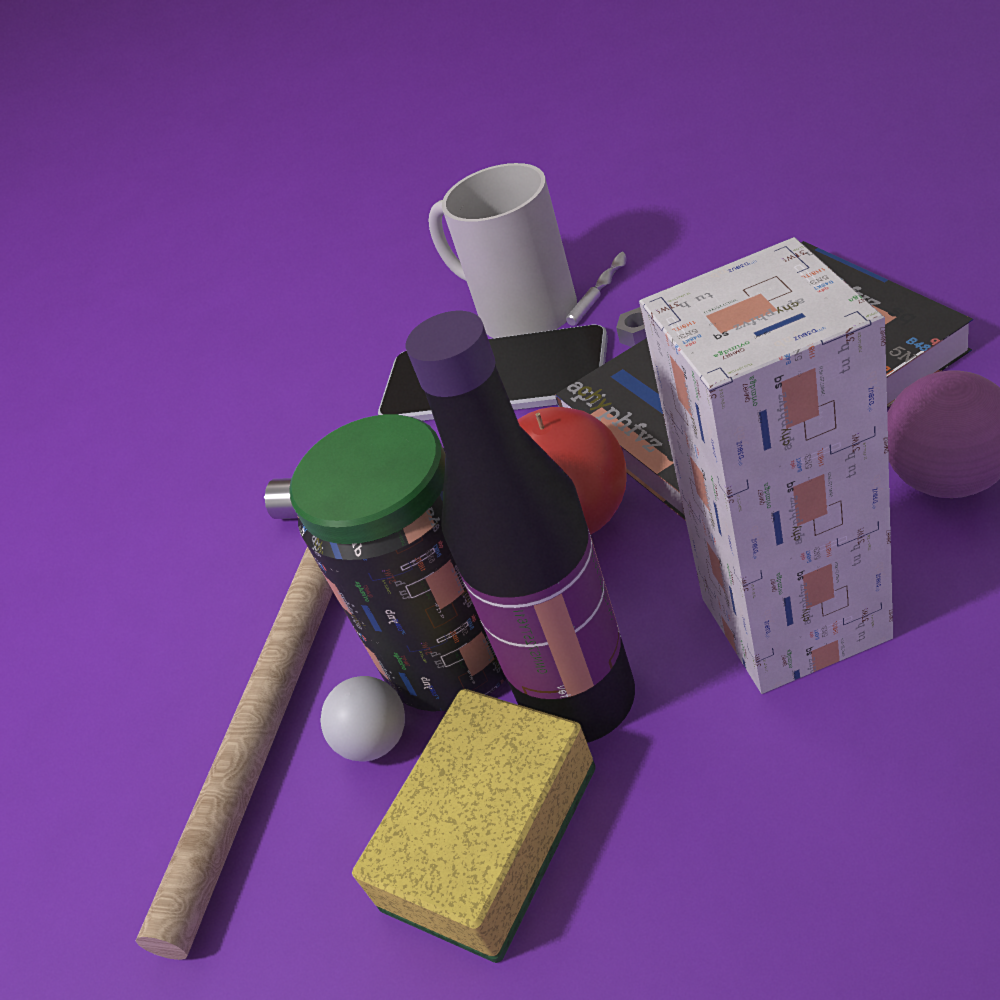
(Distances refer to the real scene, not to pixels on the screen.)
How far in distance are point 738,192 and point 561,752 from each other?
0.534 metres

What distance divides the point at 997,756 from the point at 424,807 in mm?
253

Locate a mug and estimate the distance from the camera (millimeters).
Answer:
(507, 249), 731 millimeters

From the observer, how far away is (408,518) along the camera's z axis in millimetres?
474

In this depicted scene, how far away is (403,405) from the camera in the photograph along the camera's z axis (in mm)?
753

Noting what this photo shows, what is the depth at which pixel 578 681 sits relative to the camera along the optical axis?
1.630ft

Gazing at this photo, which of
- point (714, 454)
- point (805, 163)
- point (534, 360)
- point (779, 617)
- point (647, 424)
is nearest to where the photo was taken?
point (714, 454)

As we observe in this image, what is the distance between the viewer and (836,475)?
1.444 feet

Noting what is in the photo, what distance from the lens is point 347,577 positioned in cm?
49.2

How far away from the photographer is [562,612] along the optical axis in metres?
0.465

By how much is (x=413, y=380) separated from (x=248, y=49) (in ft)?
2.824

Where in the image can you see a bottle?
(520,537)

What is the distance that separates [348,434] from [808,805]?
27.0 cm

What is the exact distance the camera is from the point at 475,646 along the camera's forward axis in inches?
21.07

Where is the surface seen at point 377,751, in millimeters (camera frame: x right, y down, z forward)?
(-61, 125, 536)

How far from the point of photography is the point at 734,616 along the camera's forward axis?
20.10 inches

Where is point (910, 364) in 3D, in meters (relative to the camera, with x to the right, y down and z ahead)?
(0.241, -0.079, 0.630)

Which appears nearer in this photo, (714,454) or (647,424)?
(714,454)
